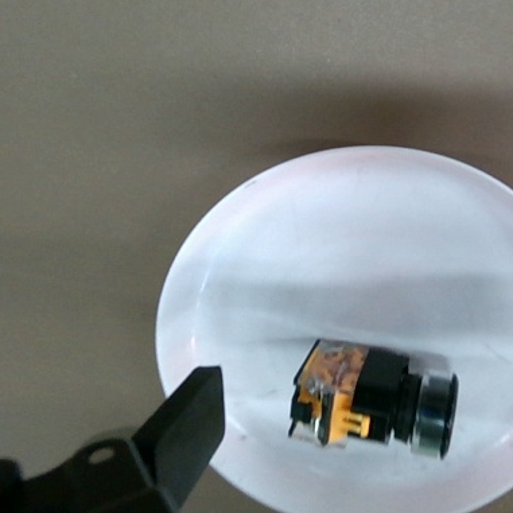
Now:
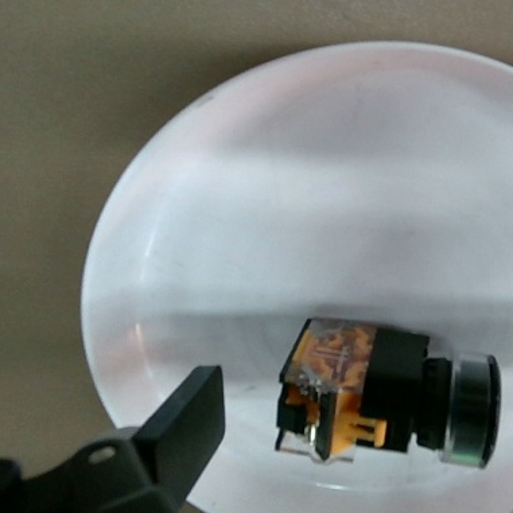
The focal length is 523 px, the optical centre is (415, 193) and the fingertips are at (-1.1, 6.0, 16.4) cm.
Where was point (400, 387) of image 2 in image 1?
[381, 393]
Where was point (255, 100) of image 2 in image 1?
[286, 181]
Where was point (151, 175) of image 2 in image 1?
[209, 232]
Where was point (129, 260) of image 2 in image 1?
[190, 290]
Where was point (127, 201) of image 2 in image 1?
[192, 249]
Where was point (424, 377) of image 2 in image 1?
[400, 387]
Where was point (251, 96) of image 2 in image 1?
[283, 178]
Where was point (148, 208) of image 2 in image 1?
[206, 253]
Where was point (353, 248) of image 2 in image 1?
[354, 288]
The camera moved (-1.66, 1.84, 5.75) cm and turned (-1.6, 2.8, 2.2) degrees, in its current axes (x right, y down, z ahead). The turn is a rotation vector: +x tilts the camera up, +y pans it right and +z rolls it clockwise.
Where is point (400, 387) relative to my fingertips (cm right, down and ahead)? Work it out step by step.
Match in image 1: (381, 393)
Lens distortion: small
With the camera's turn undone = (381, 393) rotated by (1.6, -2.8, -2.2) degrees = (363, 379)
Disparity in x = 363 - 400 = -37 px
Pixels from centre = 363 - 415 = -52 px
Depth = (focal length * move right - pixels from centre * move ahead) / disparity = (523 * (-1.66) - (-52) * 5.75) / (-37) = (-868.18 - (-299)) / (-37) = -569.18 / (-37) = 15.4 cm
Right of the camera = (x - centre x) * depth / focal length = (400 - 415) * 15.4 / 523 = -0.4 cm
Down from the camera = (y - centre y) * depth / focal length = (387 - 193) * 15.4 / 523 = 5.7 cm
Offset = (right, down, depth) - fingertips = (-0.4, 5.7, 15.4) - (-1.1, 6.0, 16.4) = (0.7, -0.3, -1.0) cm
Between the fingers? yes
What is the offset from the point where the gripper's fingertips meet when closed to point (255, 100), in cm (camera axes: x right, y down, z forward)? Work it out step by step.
Match in image 1: (286, 181)
Lens distortion: small
With the camera's turn undone = (286, 181) rotated by (1.6, -2.8, -2.2) degrees = (258, 172)
Disparity in y = 172 - 100 = 72 px
Pixels from centre = 172 - 193 = -21 px
Depth = (focal length * move down - pixels from centre * move ahead) / disparity = (523 * 1.84 - (-21) * 5.75) / 72 = (962.32 - (-120.75)) / 72 = 1083.07 / 72 = 15.0 cm
Right of the camera = (x - centre x) * depth / focal length = (255 - 415) * 15.0 / 523 = -4.6 cm
Down from the camera = (y - centre y) * depth / focal length = (100 - 193) * 15.0 / 523 = -2.7 cm
Offset = (right, down, depth) - fingertips = (-4.6, -2.7, 15.0) - (-1.1, 6.0, 16.4) = (-3.5, -8.7, -1.4) cm
Between the fingers? no
